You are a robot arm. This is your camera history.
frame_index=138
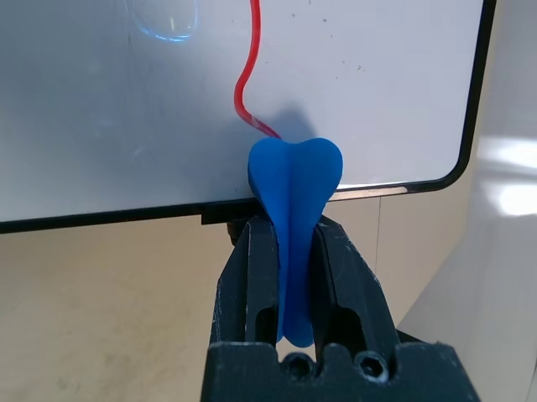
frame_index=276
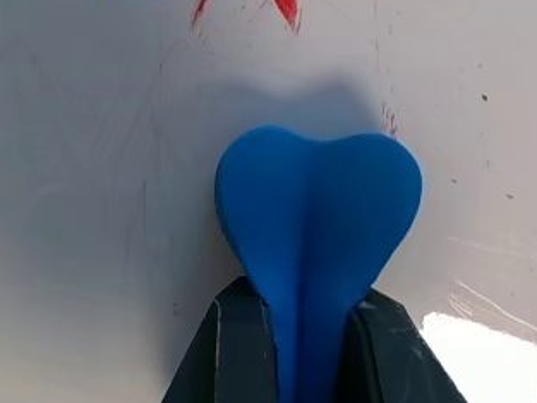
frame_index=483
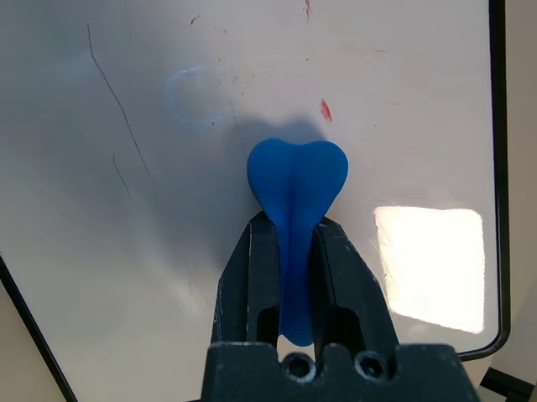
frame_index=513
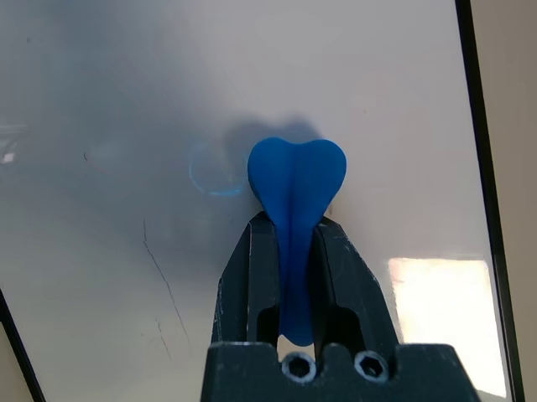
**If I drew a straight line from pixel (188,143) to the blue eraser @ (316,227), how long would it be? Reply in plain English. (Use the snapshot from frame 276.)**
Somewhere around 31 mm.

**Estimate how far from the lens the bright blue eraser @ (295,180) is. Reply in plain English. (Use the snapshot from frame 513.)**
Looks like 106 mm.

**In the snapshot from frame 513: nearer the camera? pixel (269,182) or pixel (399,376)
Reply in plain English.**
Pixel (399,376) sits closer.

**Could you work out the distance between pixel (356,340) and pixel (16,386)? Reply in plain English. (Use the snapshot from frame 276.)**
Somewhere around 73 mm.

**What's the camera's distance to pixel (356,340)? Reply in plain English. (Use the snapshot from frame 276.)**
Estimated at 100 mm.

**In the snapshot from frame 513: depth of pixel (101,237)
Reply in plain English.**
Roughly 130 mm from the viewpoint.

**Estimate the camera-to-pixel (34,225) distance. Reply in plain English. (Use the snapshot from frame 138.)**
Close to 125 mm.

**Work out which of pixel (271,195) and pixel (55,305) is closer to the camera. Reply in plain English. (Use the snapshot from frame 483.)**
Pixel (271,195), by the look of it.

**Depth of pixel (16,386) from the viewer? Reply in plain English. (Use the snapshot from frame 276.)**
Somewhere near 131 mm.

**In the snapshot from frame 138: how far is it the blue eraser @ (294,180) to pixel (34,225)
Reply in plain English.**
100 mm

